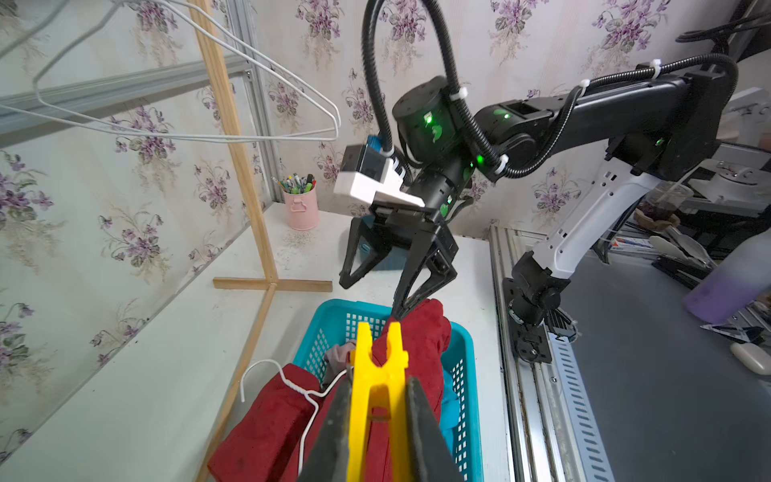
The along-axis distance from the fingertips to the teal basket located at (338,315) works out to 30 centimeters.
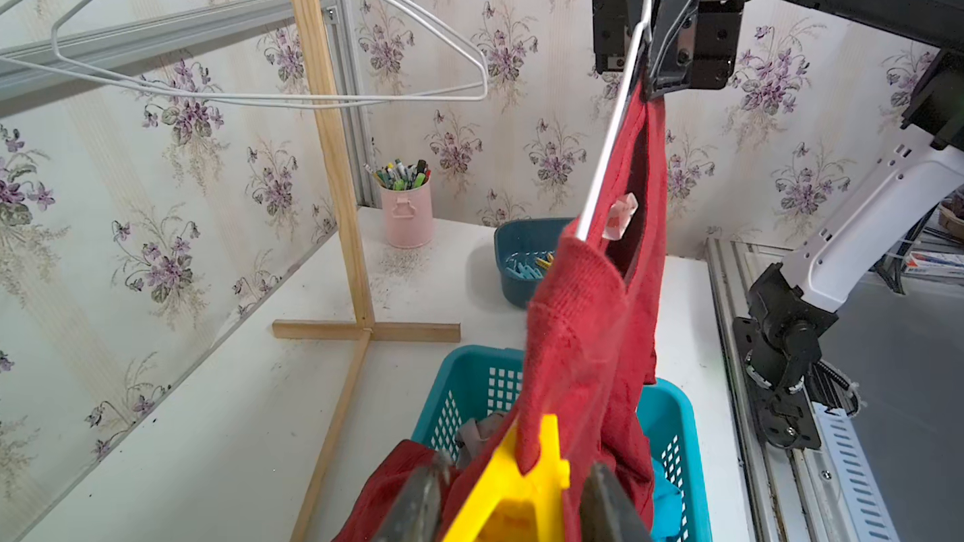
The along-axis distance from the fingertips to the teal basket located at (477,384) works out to 32 centimeters.
